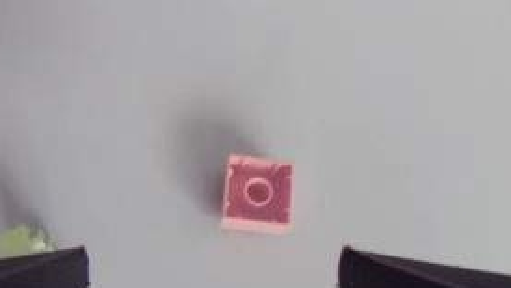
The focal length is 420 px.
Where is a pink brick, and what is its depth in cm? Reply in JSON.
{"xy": [259, 183], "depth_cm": 19.8}
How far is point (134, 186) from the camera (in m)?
0.211
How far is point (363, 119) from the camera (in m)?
0.239
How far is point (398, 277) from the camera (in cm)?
7.6
